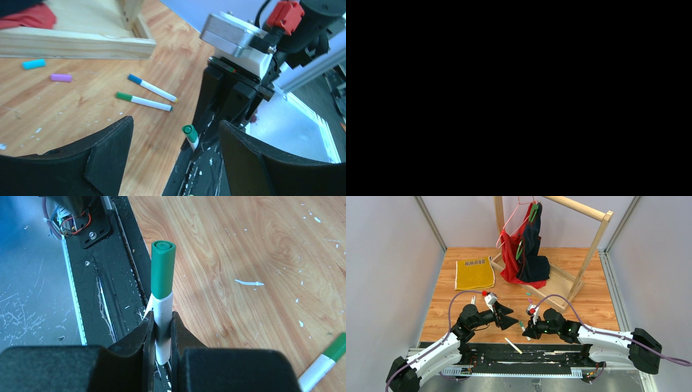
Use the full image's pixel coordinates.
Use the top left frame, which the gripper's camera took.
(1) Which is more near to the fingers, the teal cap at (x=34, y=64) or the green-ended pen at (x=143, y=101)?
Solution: the green-ended pen
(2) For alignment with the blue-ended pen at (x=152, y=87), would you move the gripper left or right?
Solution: left
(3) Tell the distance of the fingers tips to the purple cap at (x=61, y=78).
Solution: 25.4cm
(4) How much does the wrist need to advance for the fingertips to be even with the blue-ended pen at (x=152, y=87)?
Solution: 19.0cm
